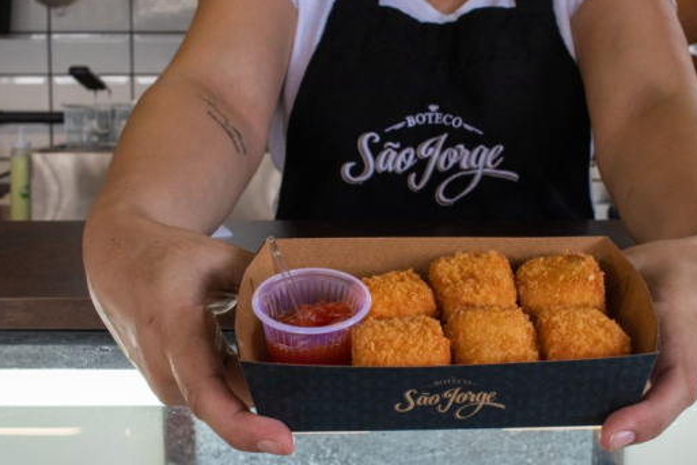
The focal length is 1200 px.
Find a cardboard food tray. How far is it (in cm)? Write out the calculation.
Pixel: (457, 380)
Opposite edges: (241, 351), (656, 351)
Size in the image = 656 − 241 = 415 px
True size ≈ 19.6 cm
Depth = focal length × true size / size in the image = 1200 × 19.6 / 415 = 56.7 cm
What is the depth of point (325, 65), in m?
0.989
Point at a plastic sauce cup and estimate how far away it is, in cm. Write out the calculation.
Pixel: (310, 336)
Opposite edges: (264, 326), (370, 302)
Size in the image = √((370 − 264)² + (326 − 302)²) = 109 px
True size ≈ 5.5 cm
Depth = focal length × true size / size in the image = 1200 × 5.5 / 109 = 60.6 cm
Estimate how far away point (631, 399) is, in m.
0.574
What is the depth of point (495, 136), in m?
0.996
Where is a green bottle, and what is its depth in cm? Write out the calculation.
Pixel: (21, 178)
Opposite edges: (19, 219), (21, 127)
Size in the image = √((21 − 19)² + (219 − 127)²) = 92 px
True size ≈ 13.8 cm
Depth = focal length × true size / size in the image = 1200 × 13.8 / 92 = 180.0 cm
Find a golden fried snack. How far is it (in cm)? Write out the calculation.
Pixel: (400, 343)
Opposite edges: (352, 341), (447, 343)
Size in the image = √((447 − 352)² + (343 − 341)²) = 95 px
True size ≈ 4.8 cm
Depth = focal length × true size / size in the image = 1200 × 4.8 / 95 = 60.6 cm
